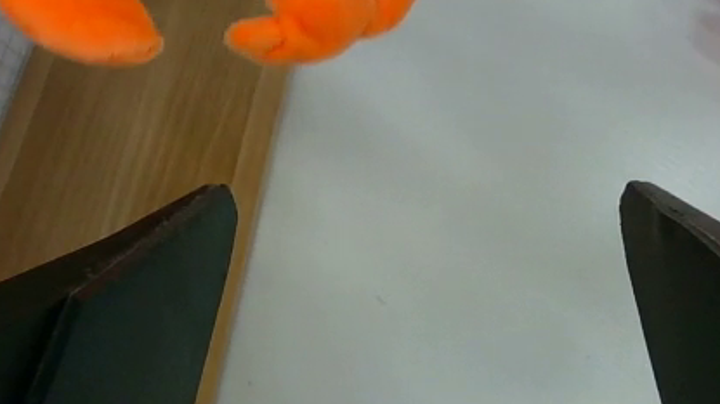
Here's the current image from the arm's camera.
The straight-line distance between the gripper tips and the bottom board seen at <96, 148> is 14in.
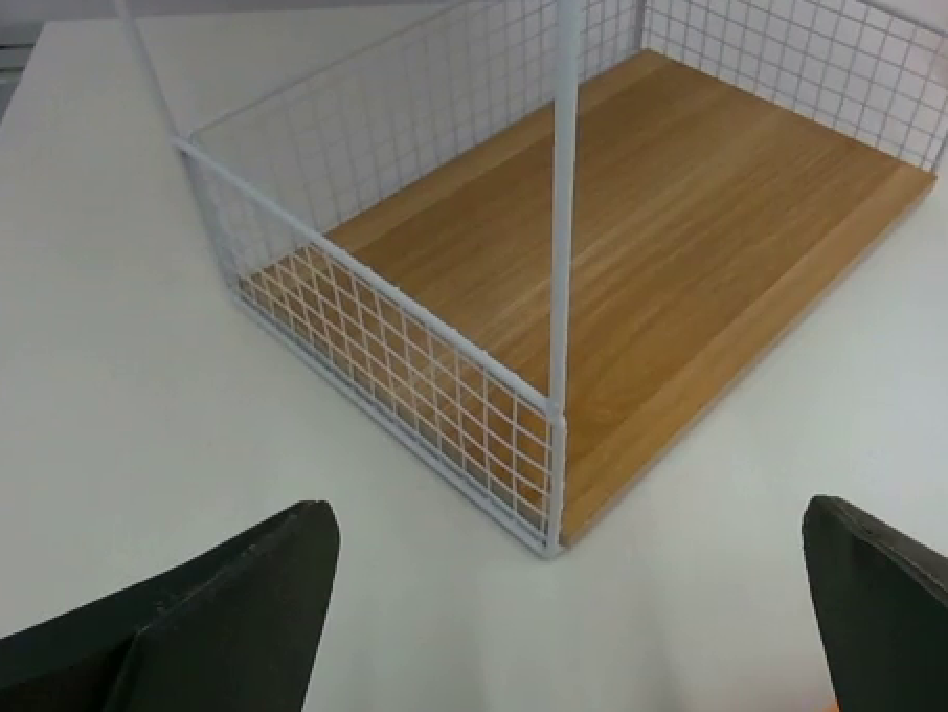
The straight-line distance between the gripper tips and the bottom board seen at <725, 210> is 11in.
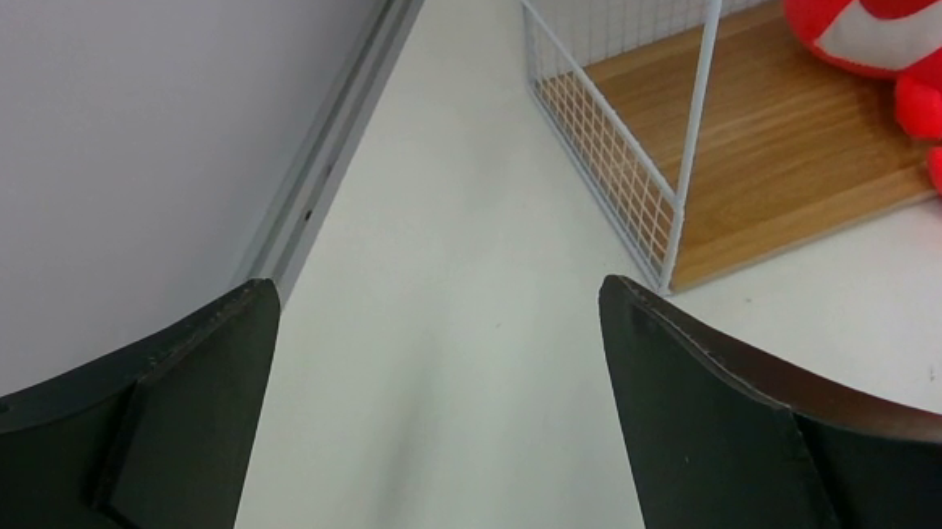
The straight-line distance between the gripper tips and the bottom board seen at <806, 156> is 13in.
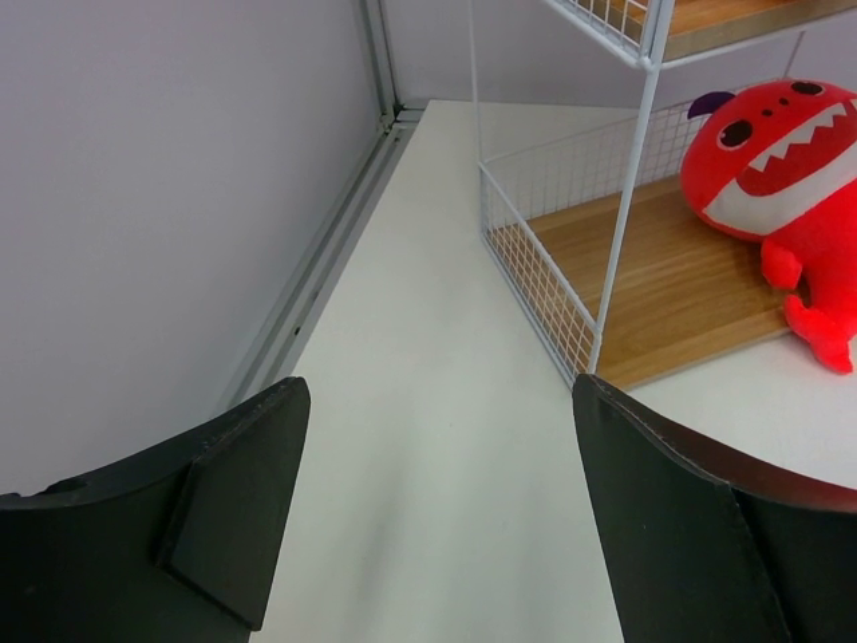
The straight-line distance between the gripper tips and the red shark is 14in.
